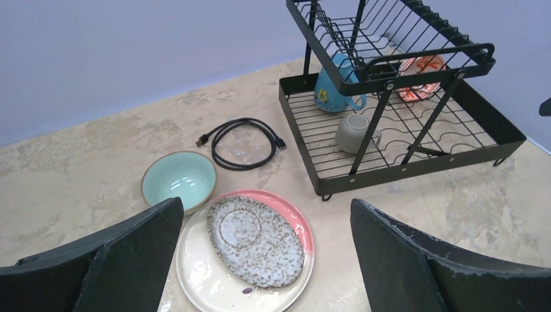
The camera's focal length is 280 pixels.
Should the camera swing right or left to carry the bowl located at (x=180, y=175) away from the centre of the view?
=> right
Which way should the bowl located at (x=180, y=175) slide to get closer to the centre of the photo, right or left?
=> right
